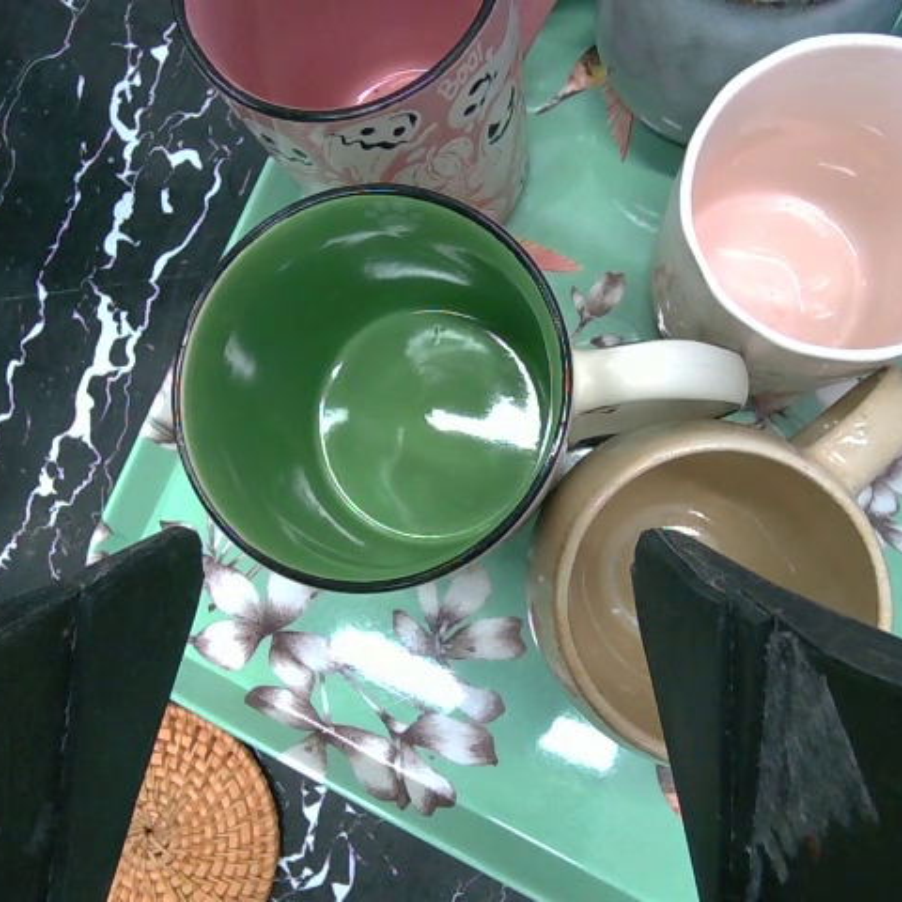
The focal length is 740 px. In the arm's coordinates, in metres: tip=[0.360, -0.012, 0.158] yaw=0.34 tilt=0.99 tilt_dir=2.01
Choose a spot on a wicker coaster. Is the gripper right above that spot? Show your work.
Wicker coaster: pixel (202, 840)
Going straight down, the gripper lands at: (476, 538)
Offset right in the picture ≈ -0.113 m
Offset up in the picture ≈ -0.120 m
Picture right, in the arm's axes = (cos(yaw), sin(yaw)) = (cos(0.34), sin(0.34)) = (0.943, 0.333)
Picture up, in the arm's axes = (-sin(yaw), cos(yaw)) = (-0.333, 0.943)
Move = offset right * picture right + offset up * picture up = -0.113 * (0.943, 0.333) + (-0.120) * (-0.333, 0.943) = (-0.067, -0.151) m
New position = tip + move = (0.360, -0.012) + (-0.067, -0.151) = (0.293, -0.163) m
Length of the move = sqrt((-0.067)^2 + (-0.151)^2) = 0.165 m
Lined up (within 0.02 m)? 0.165 >= 0.02, so no
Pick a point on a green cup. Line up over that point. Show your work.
Green cup: pixel (386, 389)
Going straight down, the gripper lands at: (476, 538)
Offset right in the picture ≈ -0.033 m
Offset up in the picture ≈ 0.055 m
Picture right, in the arm's axes = (cos(yaw), sin(yaw)) = (cos(0.34), sin(0.34)) = (0.943, 0.333)
Picture up, in the arm's axes = (-sin(yaw), cos(yaw)) = (-0.333, 0.943)
Move = offset right * picture right + offset up * picture up = -0.033 * (0.943, 0.333) + 0.055 * (-0.333, 0.943) = (-0.049, 0.041) m
New position = tip + move = (0.360, -0.012) + (-0.049, 0.041) = (0.311, 0.029) m
Length of the move = sqrt((-0.049)^2 + 0.041^2) = 0.064 m
Lined up already (within 0.02 m)? 0.064 >= 0.02, so no
